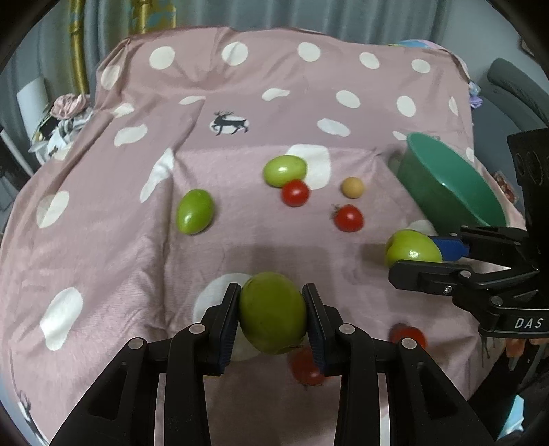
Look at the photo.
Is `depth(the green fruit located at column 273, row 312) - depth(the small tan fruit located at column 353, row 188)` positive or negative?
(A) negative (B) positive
A
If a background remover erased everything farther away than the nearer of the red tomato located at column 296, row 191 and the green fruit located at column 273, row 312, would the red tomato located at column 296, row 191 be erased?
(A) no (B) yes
B
